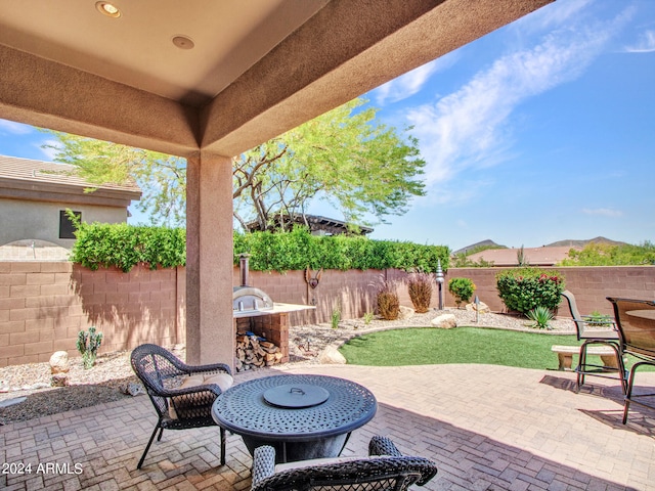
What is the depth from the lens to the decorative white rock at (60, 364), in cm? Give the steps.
Opposite edges: (59, 350), (59, 373)
Physical span parallel to the image plane ≈ 31.6 cm
Span in pixels = 373 - 350 = 23 px
Focal length ≈ 340 px
Depth = focal length * physical span / span in pixels = 340 * 31.6 / 23 = 467.1 cm
